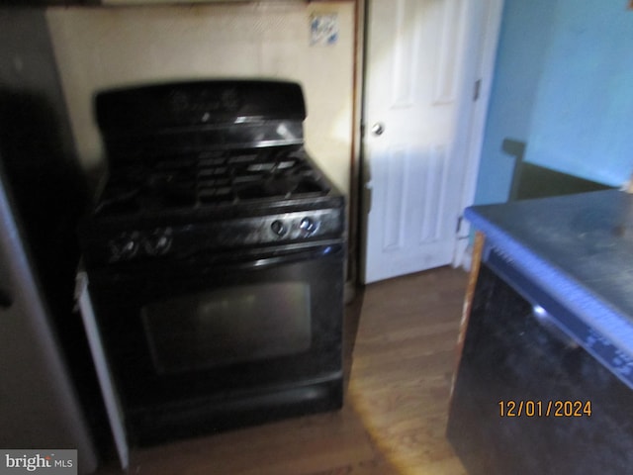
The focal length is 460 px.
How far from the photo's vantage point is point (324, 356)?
1.51 meters

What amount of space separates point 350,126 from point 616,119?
976 mm

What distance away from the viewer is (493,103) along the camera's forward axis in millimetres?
2164

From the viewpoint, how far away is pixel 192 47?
172cm

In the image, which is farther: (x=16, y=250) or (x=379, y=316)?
(x=379, y=316)

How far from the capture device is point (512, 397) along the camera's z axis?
1084 millimetres

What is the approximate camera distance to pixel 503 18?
79.6 inches

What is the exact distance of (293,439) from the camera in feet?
5.14

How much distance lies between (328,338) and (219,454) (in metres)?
0.54

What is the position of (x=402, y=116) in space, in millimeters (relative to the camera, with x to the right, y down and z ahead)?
(393, -556, 2100)

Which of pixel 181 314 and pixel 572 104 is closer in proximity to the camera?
pixel 181 314

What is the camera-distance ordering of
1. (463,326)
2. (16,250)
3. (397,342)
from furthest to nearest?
(397,342) > (463,326) > (16,250)

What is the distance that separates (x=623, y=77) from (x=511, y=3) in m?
0.81

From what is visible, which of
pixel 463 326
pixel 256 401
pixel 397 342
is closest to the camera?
pixel 463 326

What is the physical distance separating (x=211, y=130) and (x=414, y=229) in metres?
1.19

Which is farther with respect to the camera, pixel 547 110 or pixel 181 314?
pixel 547 110

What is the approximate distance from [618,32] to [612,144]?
33 cm

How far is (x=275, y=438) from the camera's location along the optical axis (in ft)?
5.16

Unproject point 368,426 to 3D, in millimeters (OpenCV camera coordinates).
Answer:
(183, 663, 1611)

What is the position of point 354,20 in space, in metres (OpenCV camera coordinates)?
(0.15, -0.86, 1.81)

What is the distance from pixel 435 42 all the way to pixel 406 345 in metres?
1.33

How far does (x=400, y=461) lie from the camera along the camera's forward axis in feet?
4.85

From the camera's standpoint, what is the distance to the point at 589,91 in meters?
1.49
